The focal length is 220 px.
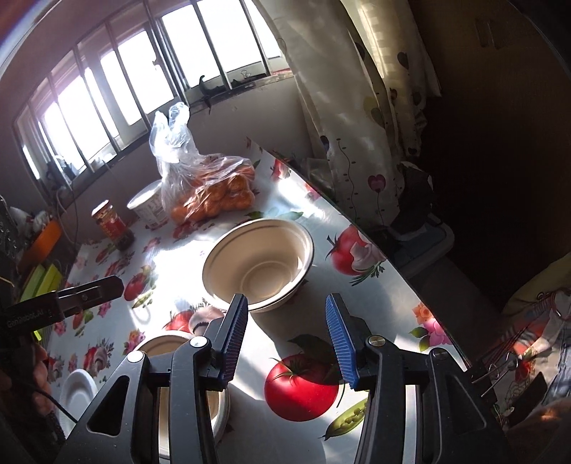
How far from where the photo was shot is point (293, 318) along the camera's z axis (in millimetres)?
223

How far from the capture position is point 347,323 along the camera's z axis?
8.8 centimetres

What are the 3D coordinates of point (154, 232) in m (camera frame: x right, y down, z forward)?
(-0.326, -0.025, 0.479)

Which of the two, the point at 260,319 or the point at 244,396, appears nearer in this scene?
the point at 244,396

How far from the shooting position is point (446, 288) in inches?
31.27

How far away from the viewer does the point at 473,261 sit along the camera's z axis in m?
0.688

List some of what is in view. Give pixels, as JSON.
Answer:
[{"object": "white paper plate", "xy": [77, 391]}]

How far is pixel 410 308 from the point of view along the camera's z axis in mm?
183

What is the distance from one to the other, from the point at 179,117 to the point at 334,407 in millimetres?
439

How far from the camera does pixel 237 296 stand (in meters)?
0.114

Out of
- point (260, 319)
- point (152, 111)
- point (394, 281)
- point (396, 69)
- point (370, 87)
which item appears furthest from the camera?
point (152, 111)

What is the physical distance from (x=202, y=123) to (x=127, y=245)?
419 millimetres

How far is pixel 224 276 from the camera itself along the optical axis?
0.844 feet

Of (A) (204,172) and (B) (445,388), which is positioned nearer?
(B) (445,388)

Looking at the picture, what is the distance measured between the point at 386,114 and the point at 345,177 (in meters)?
0.192

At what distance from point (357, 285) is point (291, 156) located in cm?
58.6

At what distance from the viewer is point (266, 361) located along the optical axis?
7.72 inches

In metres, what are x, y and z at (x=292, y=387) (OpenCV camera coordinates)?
(0.007, 0.132, 0.169)
